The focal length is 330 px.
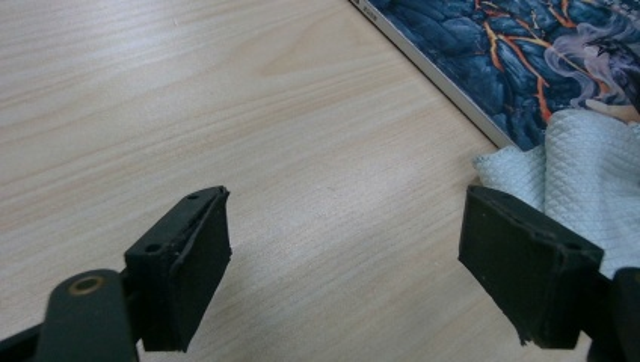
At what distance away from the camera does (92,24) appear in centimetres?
16.2

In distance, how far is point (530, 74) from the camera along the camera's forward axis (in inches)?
6.67

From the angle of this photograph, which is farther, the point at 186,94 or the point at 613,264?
the point at 186,94

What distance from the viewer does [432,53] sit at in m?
0.168

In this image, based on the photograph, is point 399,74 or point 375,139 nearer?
point 375,139

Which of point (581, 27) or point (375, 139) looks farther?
point (581, 27)

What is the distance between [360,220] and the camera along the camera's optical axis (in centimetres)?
12.9

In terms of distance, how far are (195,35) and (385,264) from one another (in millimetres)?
145

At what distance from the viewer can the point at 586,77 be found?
0.569 feet

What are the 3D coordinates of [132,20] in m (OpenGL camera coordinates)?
(-0.097, 0.083, -0.167)

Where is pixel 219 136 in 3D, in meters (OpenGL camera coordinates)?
(-0.043, 0.019, -0.140)

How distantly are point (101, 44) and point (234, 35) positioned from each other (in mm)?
63

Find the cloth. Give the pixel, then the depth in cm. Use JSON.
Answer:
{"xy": [580, 174], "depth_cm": 10.5}

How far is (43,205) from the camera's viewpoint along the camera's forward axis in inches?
4.61

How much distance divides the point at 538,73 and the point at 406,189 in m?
0.104

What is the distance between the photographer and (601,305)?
2.36 inches

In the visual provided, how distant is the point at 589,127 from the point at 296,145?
10.9 centimetres

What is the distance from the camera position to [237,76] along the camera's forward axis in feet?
0.515
